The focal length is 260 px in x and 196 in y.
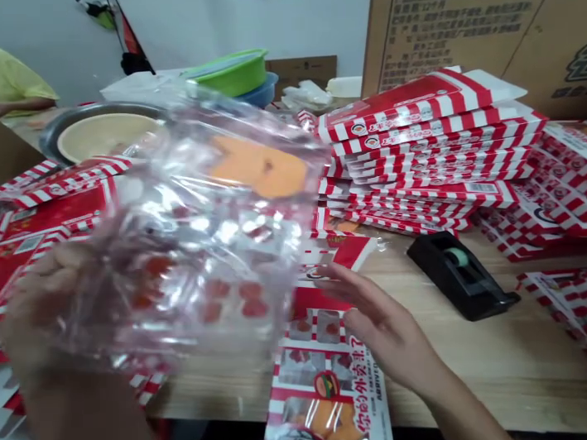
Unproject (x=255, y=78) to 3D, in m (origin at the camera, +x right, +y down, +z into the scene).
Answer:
(-0.114, -0.568, 0.715)

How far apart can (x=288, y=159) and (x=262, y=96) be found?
2.414 ft

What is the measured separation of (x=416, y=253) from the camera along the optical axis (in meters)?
0.458

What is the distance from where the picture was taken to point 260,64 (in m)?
0.704

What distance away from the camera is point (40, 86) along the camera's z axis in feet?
3.506

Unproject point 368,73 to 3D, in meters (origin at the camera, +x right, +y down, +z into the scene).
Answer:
(0.112, -0.290, 0.356)

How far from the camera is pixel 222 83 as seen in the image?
670mm

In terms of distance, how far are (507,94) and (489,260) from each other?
13.66 inches

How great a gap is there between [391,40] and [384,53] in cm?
2.1

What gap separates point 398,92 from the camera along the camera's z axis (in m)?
0.351

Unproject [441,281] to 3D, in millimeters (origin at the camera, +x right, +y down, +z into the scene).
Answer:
(226, 122, 427)

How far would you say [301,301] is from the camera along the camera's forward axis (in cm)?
38.7

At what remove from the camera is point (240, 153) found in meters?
0.195

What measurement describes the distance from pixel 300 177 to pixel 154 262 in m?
0.133

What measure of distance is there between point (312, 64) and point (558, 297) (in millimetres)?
2004

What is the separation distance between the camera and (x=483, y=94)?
10.76 inches

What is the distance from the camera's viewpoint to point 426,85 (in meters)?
0.323
